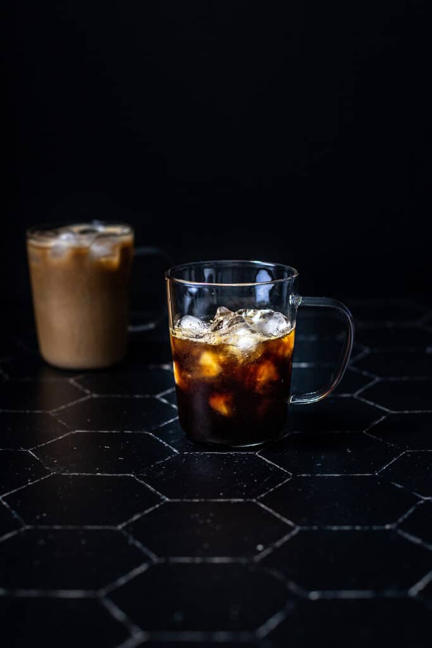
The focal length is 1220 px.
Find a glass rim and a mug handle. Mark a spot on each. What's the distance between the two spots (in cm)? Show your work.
Glass rim: at (227, 262), depth ≈ 78.2 cm
Mug handle: at (343, 352), depth ≈ 76.4 cm
Offset across the image ≈ 9.2 cm
Depth offset = 78.2 - 76.4 = 1.8 cm
Distance = √(offset across the image² + depth offset²) = √(9.2² + 1.8²) = 9.4 cm
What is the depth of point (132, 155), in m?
1.205
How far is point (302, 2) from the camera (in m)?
1.168
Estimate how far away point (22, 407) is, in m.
0.847
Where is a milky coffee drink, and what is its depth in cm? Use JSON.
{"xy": [81, 292], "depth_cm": 89.8}
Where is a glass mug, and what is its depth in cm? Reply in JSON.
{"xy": [239, 348], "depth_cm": 73.5}
